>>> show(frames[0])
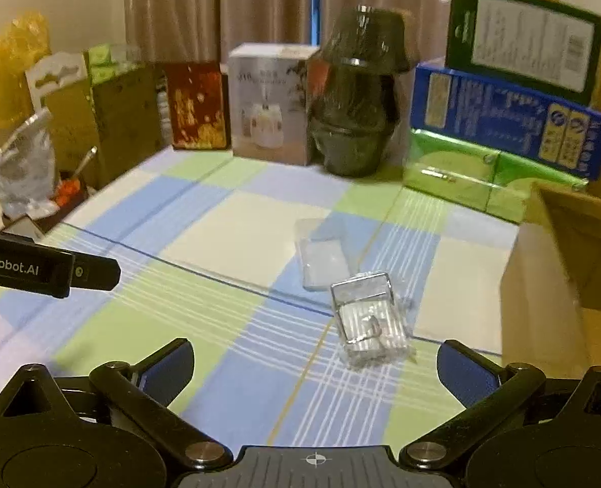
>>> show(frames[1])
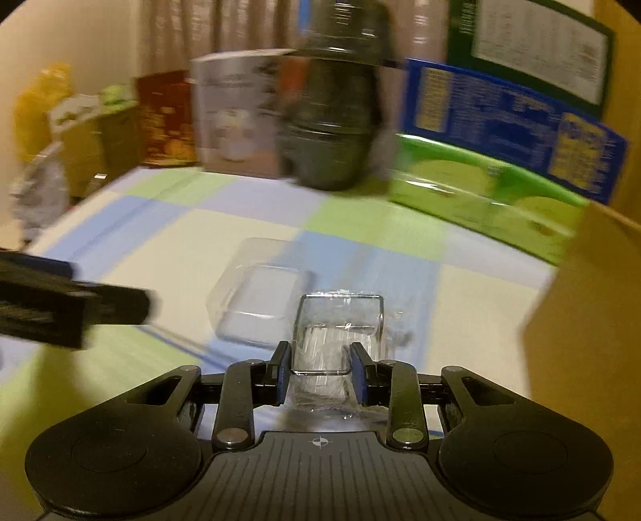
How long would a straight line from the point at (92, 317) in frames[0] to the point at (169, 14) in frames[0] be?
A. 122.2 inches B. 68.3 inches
B
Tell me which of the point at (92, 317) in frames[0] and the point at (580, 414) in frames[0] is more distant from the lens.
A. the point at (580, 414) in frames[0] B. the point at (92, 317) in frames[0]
B
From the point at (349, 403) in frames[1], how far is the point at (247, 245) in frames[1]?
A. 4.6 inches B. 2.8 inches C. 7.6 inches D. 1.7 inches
C
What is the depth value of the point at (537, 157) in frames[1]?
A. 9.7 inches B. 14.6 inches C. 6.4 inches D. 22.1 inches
A
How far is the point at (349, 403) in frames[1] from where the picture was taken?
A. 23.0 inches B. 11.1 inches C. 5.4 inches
C
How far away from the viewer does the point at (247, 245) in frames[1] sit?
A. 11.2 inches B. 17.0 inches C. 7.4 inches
A
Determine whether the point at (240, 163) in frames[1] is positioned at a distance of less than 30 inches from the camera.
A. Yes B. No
A
